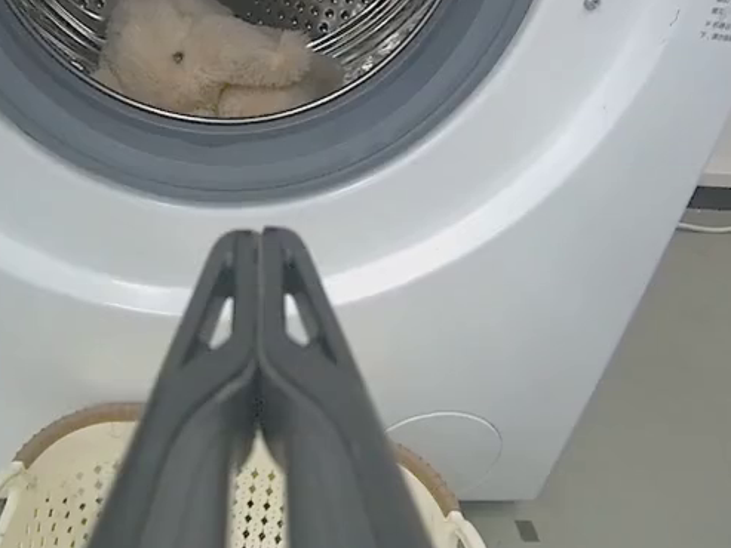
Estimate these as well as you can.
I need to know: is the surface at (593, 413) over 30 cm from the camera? Yes
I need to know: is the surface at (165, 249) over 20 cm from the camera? Yes
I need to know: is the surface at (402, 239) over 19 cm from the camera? Yes
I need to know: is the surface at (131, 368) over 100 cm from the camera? No
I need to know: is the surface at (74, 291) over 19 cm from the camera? Yes
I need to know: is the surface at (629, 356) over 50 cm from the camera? Yes
